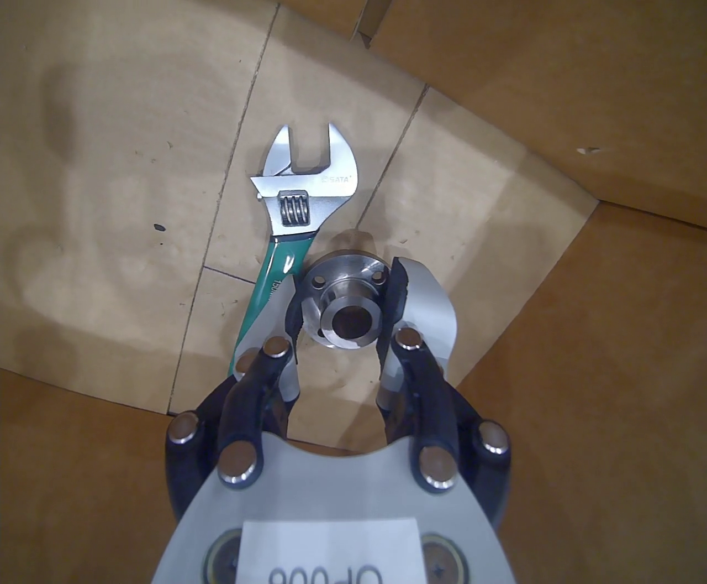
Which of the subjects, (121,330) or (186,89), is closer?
(186,89)

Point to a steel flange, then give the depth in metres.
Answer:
(337, 280), 0.116 metres

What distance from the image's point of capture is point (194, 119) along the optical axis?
4.02 inches

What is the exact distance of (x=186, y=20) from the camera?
0.088 meters

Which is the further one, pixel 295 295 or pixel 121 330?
pixel 121 330

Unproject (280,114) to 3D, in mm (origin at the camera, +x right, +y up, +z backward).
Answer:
(-25, 68, -104)

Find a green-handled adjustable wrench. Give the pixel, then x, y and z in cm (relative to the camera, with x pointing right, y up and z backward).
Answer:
(301, 188), at (-1.8, 4.0, -11.1)

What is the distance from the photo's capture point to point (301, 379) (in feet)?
0.551

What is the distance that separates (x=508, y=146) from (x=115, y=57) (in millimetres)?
165

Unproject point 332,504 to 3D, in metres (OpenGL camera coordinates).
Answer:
(-0.002, -0.044, -0.051)

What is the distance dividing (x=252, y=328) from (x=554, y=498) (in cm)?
15.3

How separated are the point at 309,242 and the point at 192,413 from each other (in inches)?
3.08

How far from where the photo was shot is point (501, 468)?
61mm

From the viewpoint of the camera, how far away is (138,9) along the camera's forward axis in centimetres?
8.4

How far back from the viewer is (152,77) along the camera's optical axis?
0.094 meters

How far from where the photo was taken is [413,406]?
7.1 centimetres

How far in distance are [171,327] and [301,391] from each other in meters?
0.086

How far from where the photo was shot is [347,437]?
0.197 m

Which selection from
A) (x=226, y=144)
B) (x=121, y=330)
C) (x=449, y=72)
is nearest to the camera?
(x=449, y=72)
